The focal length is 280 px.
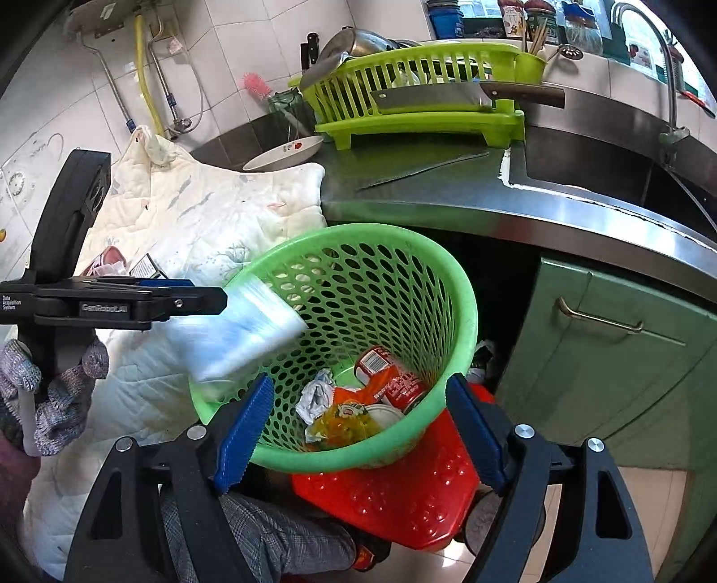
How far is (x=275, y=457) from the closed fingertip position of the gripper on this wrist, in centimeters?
8.6

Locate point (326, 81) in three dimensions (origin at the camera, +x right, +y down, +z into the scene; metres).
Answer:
(-0.055, -0.399, 0.371)

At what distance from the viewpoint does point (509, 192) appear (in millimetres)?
248

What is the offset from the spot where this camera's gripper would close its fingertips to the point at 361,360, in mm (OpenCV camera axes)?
(5, 45, 274)

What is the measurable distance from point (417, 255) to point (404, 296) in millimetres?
73

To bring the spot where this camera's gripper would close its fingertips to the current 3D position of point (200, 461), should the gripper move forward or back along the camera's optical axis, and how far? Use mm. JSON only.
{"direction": "back", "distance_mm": 72}

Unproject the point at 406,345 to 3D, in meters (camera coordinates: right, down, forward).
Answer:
(0.073, 0.059, 0.404)

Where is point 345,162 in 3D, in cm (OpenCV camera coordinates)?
(-2.0, -24.1, 42.0)

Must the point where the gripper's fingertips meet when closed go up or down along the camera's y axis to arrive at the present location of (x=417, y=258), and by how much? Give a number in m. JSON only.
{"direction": "up", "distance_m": 0.085}

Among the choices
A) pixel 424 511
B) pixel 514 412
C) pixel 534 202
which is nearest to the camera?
pixel 534 202

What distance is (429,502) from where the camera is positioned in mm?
294

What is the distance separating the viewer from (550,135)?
0.425m

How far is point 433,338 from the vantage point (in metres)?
0.311

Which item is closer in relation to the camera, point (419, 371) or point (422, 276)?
point (422, 276)

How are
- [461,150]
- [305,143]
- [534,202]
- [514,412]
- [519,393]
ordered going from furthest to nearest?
[305,143], [514,412], [519,393], [461,150], [534,202]

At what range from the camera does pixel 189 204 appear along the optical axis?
461 mm

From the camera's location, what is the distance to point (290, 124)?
630 mm

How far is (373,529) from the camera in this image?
0.940 ft

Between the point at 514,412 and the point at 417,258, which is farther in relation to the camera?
the point at 514,412

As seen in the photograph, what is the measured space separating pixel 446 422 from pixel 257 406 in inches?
13.44

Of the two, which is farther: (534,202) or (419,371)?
(419,371)

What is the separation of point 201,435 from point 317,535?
1.268 ft

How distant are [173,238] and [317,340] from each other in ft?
0.995

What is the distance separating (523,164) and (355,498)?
0.518m

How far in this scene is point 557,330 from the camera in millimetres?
279

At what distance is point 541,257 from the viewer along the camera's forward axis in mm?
238

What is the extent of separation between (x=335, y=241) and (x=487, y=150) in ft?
0.928
